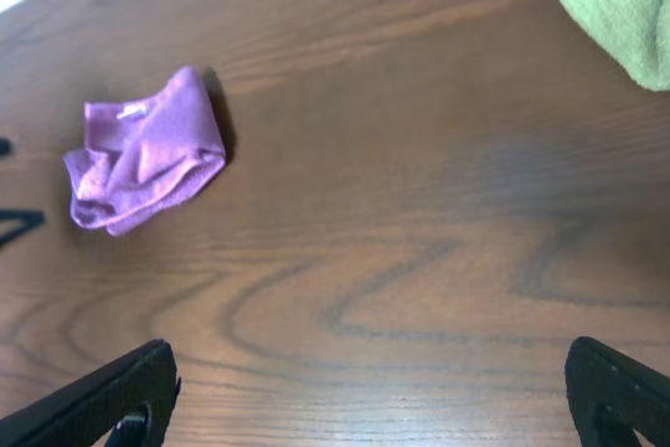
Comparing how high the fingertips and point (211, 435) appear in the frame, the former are higher.
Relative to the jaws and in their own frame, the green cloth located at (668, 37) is 0.174 meters to the right, 0.072 meters up and 0.183 meters forward.
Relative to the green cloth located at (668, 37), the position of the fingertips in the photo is lower.
